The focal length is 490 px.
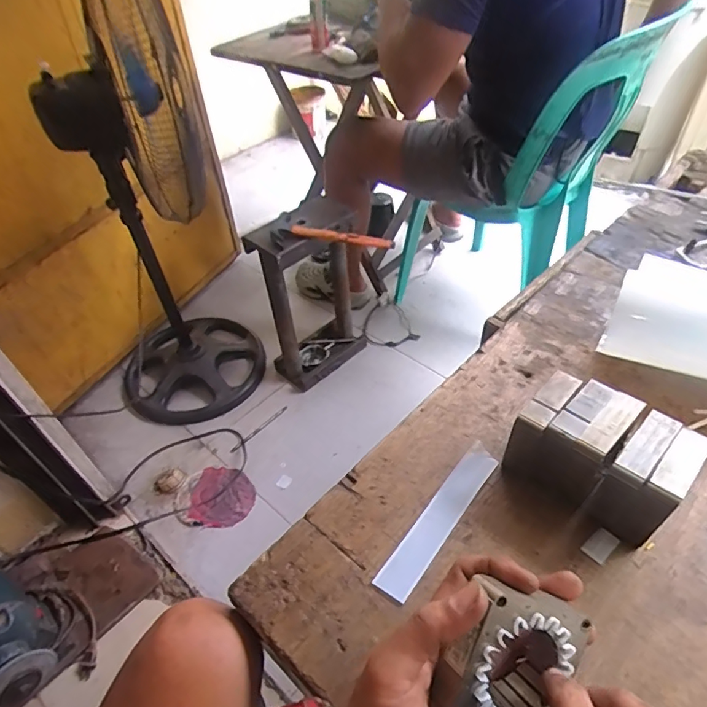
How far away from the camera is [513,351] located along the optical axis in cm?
56.2

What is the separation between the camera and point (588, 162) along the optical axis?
1.239 m

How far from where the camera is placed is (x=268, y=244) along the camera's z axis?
1155 millimetres

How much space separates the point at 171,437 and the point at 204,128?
894mm

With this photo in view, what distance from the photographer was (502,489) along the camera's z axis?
439mm

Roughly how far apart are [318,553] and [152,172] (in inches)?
38.51

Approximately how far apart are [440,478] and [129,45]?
2.857ft

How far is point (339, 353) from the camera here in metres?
1.500

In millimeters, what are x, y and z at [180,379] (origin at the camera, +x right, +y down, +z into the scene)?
(-514, 83, 1440)

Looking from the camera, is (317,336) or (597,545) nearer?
(597,545)

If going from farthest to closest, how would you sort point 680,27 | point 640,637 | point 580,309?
point 680,27 → point 580,309 → point 640,637

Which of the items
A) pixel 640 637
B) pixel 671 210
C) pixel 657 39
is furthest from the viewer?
pixel 657 39

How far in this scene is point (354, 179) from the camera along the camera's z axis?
4.512 ft

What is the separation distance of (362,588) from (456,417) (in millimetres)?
198

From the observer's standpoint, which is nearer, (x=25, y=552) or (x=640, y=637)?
(x=640, y=637)

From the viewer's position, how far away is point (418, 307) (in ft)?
5.512

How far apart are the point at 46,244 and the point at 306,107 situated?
1.541 meters

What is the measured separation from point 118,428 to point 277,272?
2.218 ft

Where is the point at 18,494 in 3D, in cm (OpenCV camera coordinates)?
(-63.3, 26.7, 88.3)

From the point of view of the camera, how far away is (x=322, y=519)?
0.428m

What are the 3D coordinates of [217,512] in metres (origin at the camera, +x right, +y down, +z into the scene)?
(-0.334, 0.393, 1.162)

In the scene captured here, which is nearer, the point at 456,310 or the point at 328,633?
the point at 328,633

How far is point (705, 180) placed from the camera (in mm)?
834
